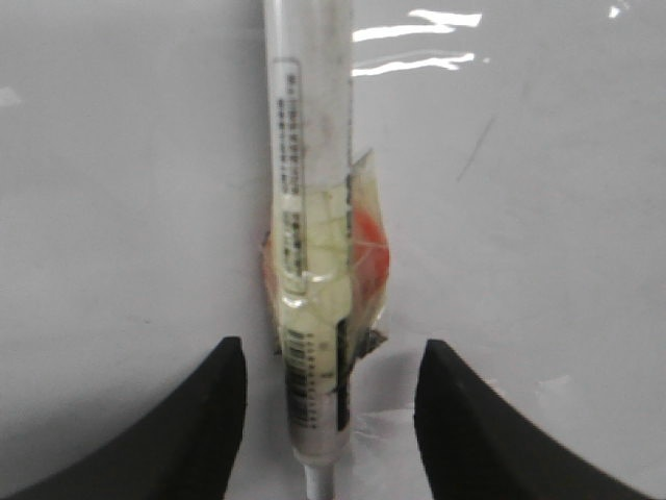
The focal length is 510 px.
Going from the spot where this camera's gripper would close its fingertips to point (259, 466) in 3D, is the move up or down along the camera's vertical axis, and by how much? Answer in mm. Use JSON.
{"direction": "down", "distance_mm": 33}

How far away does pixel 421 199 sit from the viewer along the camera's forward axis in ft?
0.410

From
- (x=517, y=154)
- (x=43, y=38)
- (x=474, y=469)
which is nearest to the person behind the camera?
(x=474, y=469)

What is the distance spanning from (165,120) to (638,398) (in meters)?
0.153

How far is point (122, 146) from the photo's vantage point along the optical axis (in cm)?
11.3

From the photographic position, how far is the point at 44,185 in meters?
0.113

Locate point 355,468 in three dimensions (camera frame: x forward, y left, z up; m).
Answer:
(0.149, -0.006, -0.069)

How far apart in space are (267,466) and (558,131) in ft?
0.385

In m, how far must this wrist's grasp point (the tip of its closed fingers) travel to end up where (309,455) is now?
0.019

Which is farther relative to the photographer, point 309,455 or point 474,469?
point 309,455

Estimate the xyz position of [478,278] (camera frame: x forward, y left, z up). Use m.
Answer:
(0.134, -0.038, -0.013)

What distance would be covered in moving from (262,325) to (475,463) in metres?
0.065

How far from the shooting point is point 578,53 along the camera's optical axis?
0.388 ft

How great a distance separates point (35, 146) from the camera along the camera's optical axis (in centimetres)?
11.1

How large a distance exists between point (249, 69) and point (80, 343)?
78 mm

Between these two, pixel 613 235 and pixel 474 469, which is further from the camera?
pixel 613 235

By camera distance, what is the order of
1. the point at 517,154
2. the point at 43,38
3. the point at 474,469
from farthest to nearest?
1. the point at 517,154
2. the point at 43,38
3. the point at 474,469

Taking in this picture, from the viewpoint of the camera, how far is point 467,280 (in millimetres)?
134

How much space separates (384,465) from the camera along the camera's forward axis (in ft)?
0.493

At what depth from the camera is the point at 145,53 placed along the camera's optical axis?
107mm

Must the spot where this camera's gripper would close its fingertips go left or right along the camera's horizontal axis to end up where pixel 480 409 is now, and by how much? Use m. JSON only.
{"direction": "right", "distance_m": 0.025}

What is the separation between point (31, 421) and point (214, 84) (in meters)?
0.097

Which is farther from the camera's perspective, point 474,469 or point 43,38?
point 43,38

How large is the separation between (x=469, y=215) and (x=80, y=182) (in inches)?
3.58

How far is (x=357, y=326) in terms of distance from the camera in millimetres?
115

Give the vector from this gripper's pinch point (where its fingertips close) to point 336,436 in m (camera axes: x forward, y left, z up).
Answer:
(0.001, -0.001, -0.014)

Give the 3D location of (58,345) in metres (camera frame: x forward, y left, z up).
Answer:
(0.126, 0.067, -0.028)
